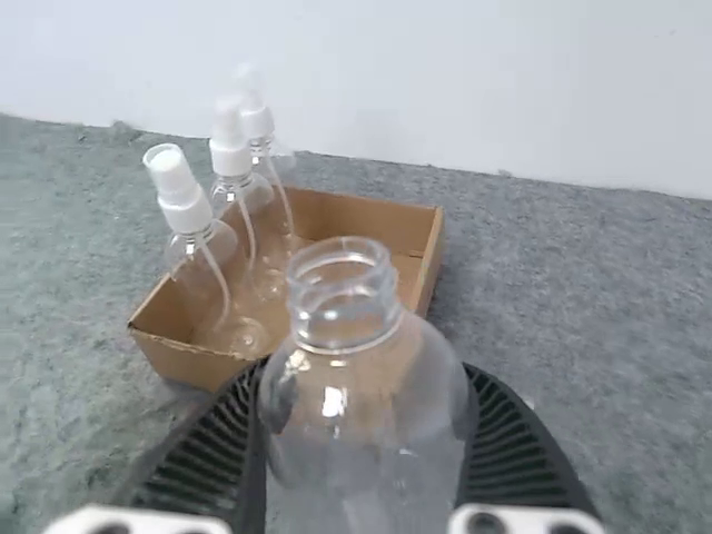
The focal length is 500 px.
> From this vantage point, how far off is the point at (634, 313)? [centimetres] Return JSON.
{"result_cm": 38.1}
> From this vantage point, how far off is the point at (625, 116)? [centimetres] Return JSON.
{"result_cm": 44.7}
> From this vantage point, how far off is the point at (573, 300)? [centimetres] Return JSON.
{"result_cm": 39.1}
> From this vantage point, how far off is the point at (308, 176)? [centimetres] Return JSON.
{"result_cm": 52.3}
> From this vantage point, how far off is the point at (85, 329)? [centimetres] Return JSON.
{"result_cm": 37.2}
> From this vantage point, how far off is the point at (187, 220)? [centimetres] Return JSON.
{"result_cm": 26.7}
